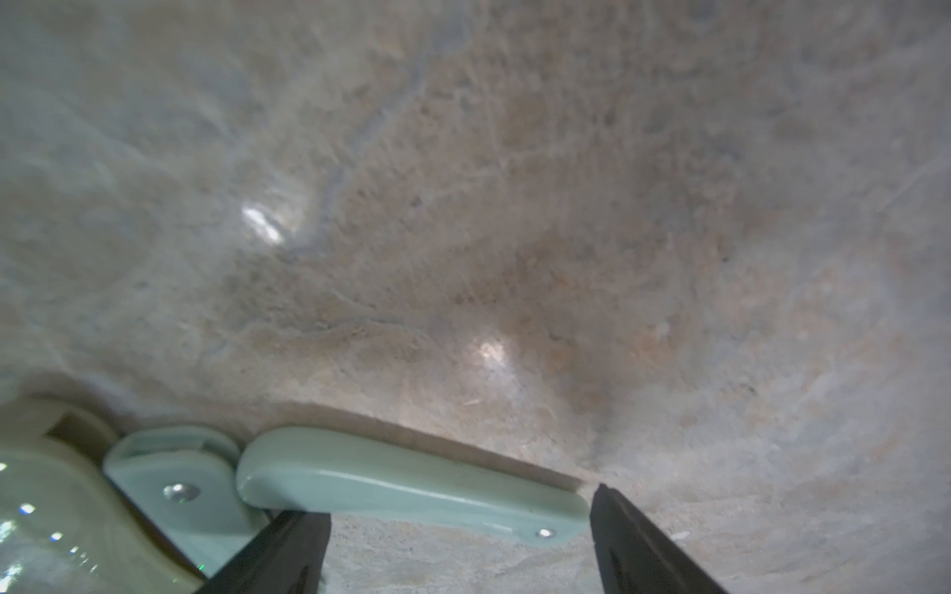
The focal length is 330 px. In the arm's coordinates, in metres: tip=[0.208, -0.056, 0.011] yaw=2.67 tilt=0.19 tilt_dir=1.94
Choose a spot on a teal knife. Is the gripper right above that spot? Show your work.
Teal knife: at (411, 483)
Spot straight below the gripper: (464, 498)
Error right in the image ≈ -0.013 m
Error up in the image ≈ 0.021 m
Image right, in the arm's axes = (cos(yaw), sin(yaw)) = (cos(2.67), sin(2.67)) = (-0.891, 0.454)
Image up, in the arm's axes = (-sin(yaw), cos(yaw)) = (-0.454, -0.891)
Move = error right × image right + error up × image up = -0.013 × (-0.891, 0.454) + 0.021 × (-0.454, -0.891) = (0.002, -0.025) m
Target = tip + move = (0.208, -0.056) + (0.002, -0.025) = (0.210, -0.081) m
Distance to move = √(0.002² + (-0.025)²) = 0.025 m
Lined up (within 0.02 m)? 0.025 ≥ 0.02, so no
